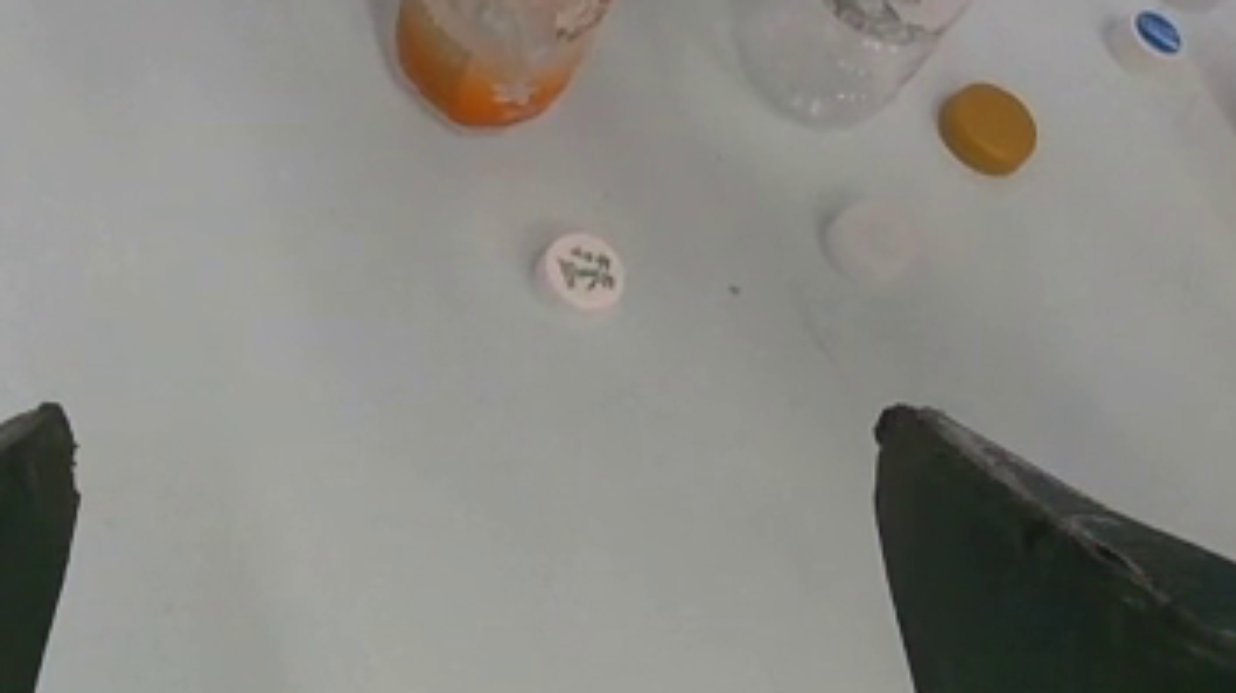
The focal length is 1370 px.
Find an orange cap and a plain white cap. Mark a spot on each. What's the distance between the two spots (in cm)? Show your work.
Orange cap: pixel (985, 131), depth ~ 55.7 cm
Plain white cap: pixel (873, 239), depth ~ 51.3 cm
Gap in the image plane ~ 7.4 cm
Depth gap = 55.7 - 51.3 = 4.4 cm
Distance = sqrt(gap in the image plane**2 + depth gap**2) = sqrt(7.4**2 + 4.4**2) = 8.6 cm
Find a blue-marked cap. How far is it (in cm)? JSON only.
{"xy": [1146, 36], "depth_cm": 61.8}
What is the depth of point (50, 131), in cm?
43.9
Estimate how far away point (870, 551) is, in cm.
45.3
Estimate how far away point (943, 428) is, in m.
0.13
